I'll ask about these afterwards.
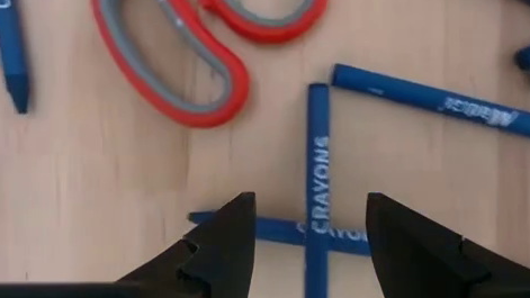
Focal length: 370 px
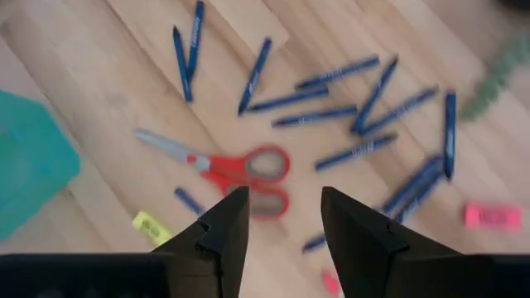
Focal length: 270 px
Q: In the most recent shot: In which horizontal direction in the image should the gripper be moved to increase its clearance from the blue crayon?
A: Left.
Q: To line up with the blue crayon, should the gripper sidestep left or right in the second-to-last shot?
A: Right.
